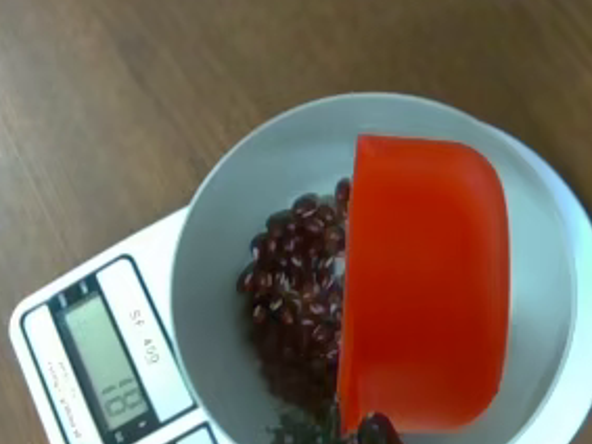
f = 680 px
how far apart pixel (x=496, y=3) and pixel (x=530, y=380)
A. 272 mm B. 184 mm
B. 184 mm
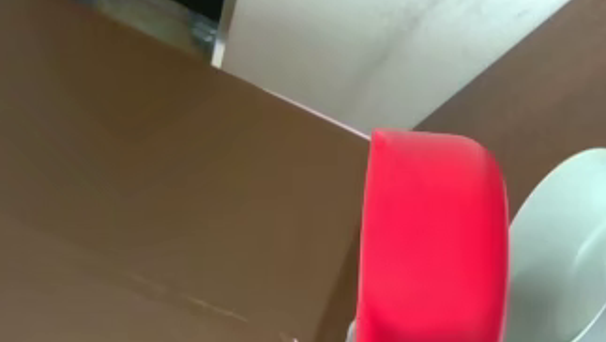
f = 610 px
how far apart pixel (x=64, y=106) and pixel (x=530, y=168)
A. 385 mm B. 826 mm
B. 826 mm
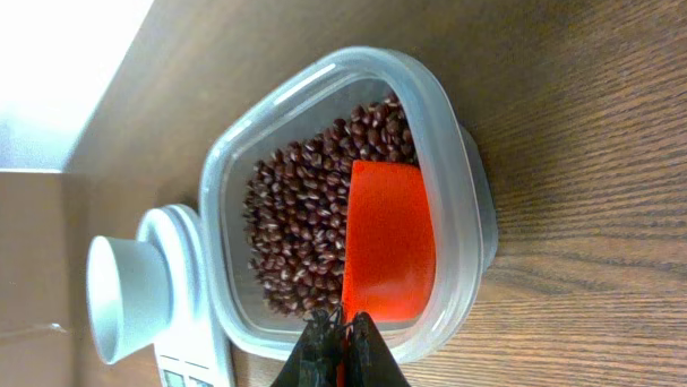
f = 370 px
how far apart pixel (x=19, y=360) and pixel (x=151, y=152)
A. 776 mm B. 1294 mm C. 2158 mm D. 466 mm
A. 776 mm
